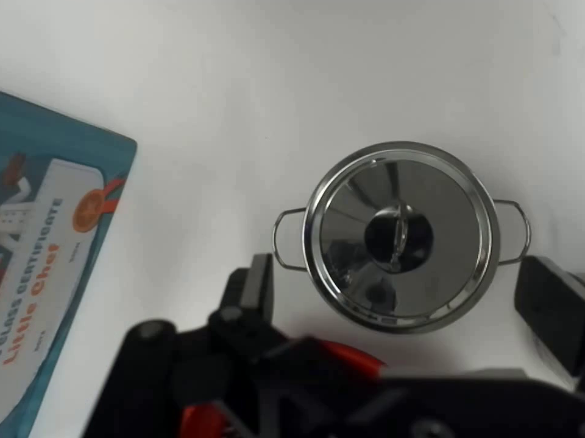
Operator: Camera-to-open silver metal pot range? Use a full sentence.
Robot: I can't tell, because I don't see any open silver metal pot.
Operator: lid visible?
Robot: yes
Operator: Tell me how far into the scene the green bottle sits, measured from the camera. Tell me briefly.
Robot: I don't see a green bottle.
